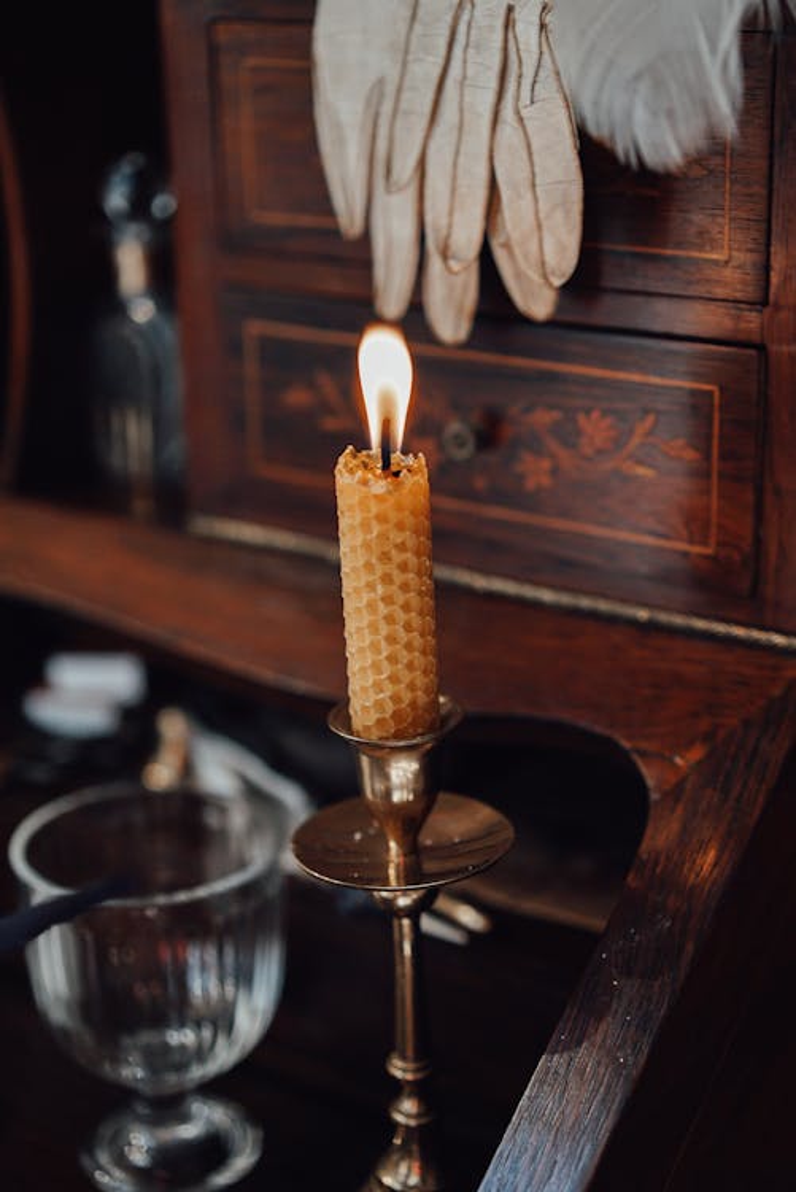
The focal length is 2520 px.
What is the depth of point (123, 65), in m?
1.05
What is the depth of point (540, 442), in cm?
82.6
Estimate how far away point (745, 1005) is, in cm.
76.1
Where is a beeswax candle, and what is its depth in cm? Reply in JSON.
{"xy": [386, 569], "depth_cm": 68.7}
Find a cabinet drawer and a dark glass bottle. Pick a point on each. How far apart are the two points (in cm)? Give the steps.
Cabinet drawer: pixel (529, 433), depth: about 82.8 cm
Dark glass bottle: pixel (139, 353), depth: about 101.0 cm
Gap in the image plane: about 15.4 cm
Depth gap = 101.0 - 82.8 = 18.2 cm
Distance = sqrt(gap in the image plane^2 + depth gap^2) = sqrt(15.4^2 + 18.2^2) = 23.8 cm
